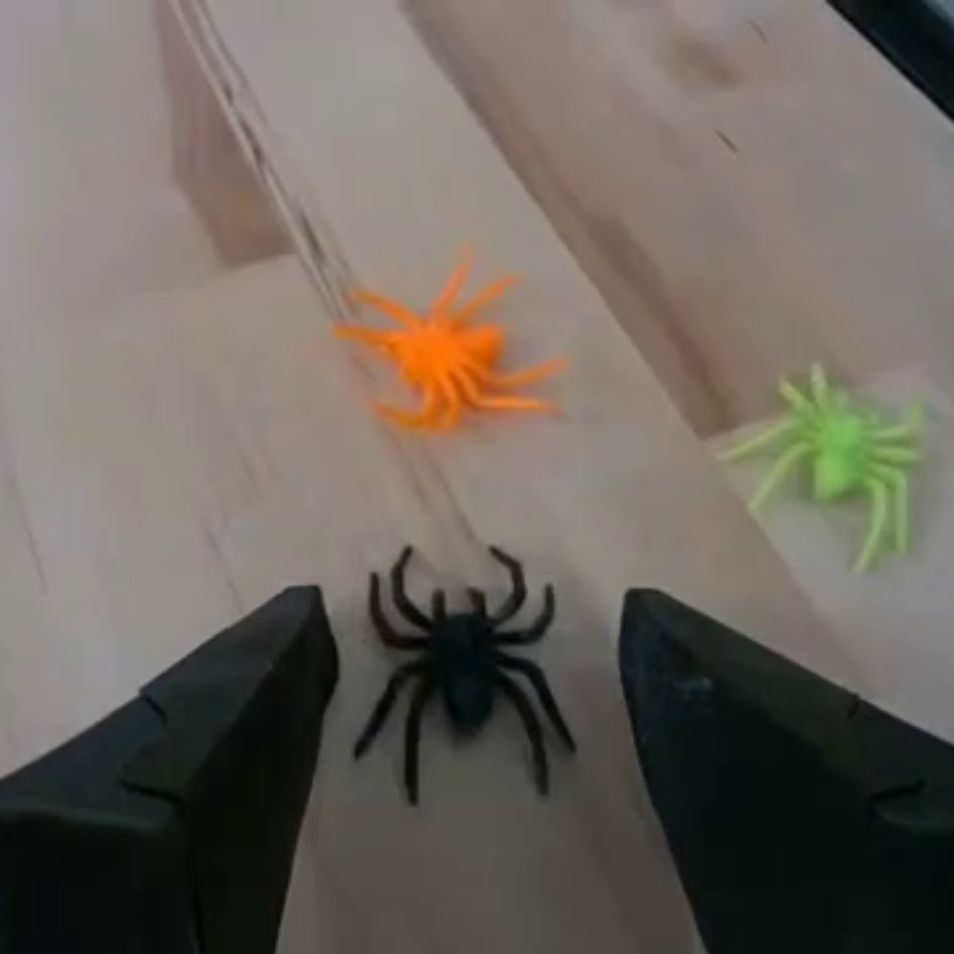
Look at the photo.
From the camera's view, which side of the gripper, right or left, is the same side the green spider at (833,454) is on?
right
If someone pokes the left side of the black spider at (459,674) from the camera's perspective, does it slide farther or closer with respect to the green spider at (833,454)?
closer
